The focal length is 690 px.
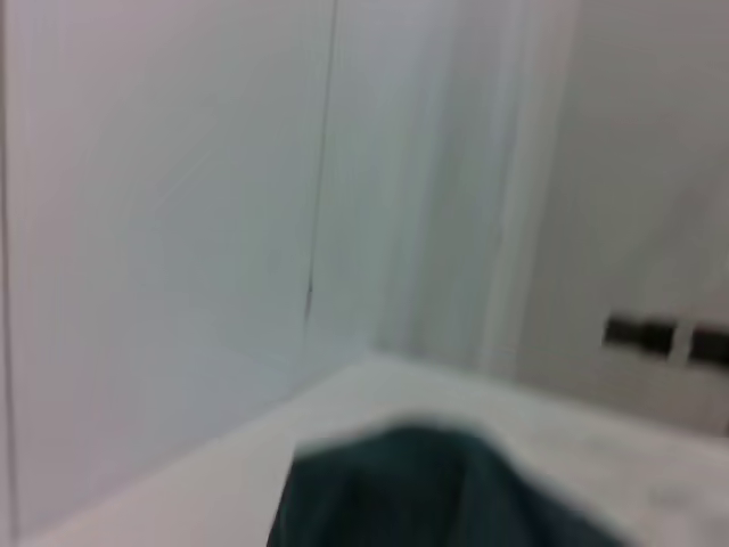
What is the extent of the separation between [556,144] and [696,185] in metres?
0.29

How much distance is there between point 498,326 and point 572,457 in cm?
67.7

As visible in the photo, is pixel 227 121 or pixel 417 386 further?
pixel 417 386

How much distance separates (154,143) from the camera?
0.52 meters

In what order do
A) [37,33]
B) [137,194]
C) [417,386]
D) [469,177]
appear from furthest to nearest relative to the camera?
[469,177] → [417,386] → [137,194] → [37,33]

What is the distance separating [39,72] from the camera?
42.6 centimetres

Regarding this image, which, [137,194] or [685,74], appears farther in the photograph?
[685,74]

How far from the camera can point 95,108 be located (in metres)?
0.47

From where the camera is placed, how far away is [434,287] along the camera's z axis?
1112 millimetres

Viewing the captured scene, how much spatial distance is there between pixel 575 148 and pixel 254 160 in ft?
3.44

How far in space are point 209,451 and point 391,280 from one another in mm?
382

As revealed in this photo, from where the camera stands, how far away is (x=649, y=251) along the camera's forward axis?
1.46 metres

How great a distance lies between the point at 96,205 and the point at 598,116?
123.4cm

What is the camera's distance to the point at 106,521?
0.57 m

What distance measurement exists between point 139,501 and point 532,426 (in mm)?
477

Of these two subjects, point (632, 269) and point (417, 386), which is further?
point (632, 269)

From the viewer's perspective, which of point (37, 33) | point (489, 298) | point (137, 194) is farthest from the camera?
point (489, 298)

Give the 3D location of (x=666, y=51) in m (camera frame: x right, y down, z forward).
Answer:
(0.619, -0.450, 1.401)

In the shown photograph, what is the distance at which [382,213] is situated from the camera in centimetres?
88.8

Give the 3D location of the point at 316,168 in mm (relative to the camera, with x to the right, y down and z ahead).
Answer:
(-43, -113, 721)

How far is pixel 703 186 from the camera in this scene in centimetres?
140.7

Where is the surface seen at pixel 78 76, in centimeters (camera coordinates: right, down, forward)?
(-17.9, -12.9, 45.1)

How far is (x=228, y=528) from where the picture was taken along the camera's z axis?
0.58m
